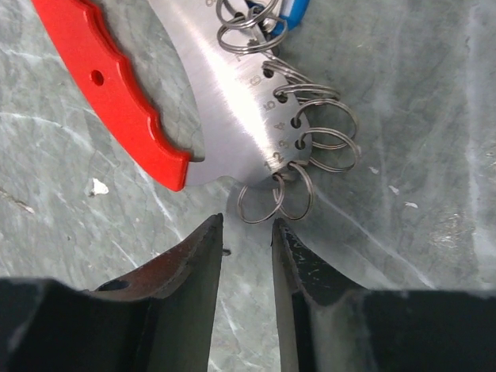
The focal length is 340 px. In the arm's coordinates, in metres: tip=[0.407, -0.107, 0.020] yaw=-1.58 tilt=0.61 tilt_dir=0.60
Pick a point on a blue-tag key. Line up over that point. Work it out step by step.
Blue-tag key: at (295, 7)
Spot straight below the gripper: (254, 216)
Error right in the picture ≈ 0.017 m
Error up in the picture ≈ 0.084 m
Picture right, in the arm's axes = (cos(yaw), sin(yaw)) = (cos(-1.58), sin(-1.58)) = (-0.009, -1.000)
Picture up, in the arm's axes = (-sin(yaw), cos(yaw)) = (1.000, -0.009)
Move = error right × picture right + error up × picture up = 0.017 × (-0.009, -1.000) + 0.084 × (1.000, -0.009) = (0.084, -0.018) m
Target = tip + move = (0.407, -0.107) + (0.084, -0.018) = (0.491, -0.125) m
Length of the move = √(0.084² + (-0.018)²) = 0.086 m
Lined up before moving (within 0.02 m)? 0.086 ≥ 0.02, so no
